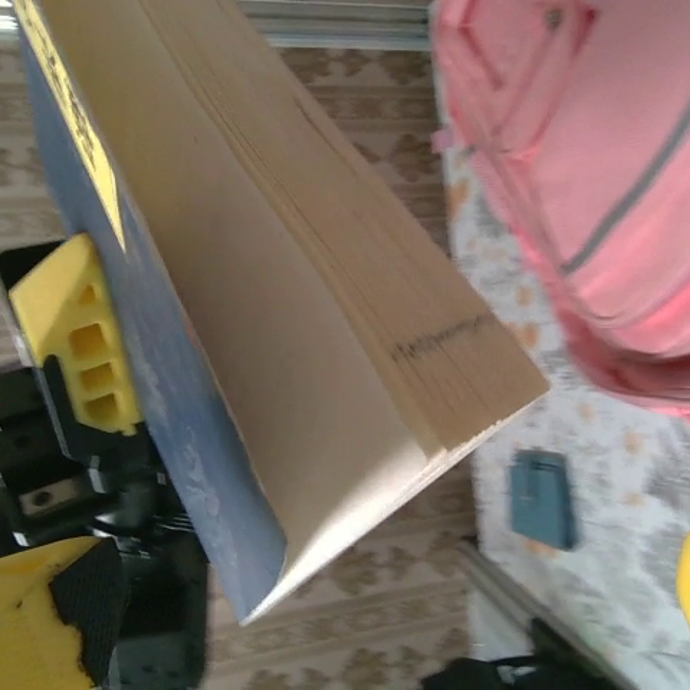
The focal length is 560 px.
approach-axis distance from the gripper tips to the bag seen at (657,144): 8.2 inches
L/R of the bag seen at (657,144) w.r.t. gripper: right
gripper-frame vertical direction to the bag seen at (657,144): up
